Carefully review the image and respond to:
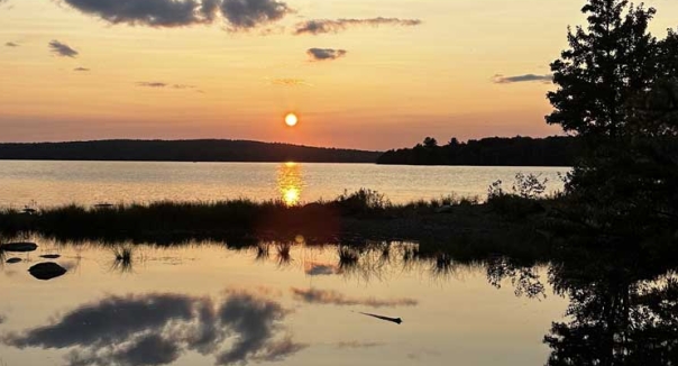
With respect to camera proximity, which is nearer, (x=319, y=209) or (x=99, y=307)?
(x=99, y=307)

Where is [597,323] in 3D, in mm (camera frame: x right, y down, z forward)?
(4859, 2649, 14692)

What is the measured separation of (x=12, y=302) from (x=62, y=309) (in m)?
1.47

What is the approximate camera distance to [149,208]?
33.3 metres

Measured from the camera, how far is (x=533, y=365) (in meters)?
11.7

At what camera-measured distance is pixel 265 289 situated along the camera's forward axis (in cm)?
1828

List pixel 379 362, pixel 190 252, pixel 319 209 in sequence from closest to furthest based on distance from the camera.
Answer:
pixel 379 362
pixel 190 252
pixel 319 209

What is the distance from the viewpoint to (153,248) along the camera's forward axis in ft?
86.0

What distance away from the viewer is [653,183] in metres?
5.96

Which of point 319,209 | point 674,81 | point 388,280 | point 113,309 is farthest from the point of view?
point 319,209

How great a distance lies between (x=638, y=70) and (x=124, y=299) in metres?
24.0

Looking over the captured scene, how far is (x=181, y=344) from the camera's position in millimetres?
12295

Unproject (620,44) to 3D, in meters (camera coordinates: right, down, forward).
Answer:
(11.86, -5.86, 32.83)

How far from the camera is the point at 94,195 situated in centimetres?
5988

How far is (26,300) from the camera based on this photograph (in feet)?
52.3

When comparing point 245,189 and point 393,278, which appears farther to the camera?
point 245,189

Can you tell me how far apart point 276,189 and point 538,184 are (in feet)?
157

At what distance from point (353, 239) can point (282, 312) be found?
1502 cm

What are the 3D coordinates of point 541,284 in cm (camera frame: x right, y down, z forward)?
(512, 257, 1967)

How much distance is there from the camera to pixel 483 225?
3214 cm

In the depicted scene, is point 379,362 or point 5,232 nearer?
point 379,362

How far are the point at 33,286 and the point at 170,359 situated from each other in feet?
25.9

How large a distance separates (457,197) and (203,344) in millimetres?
43723
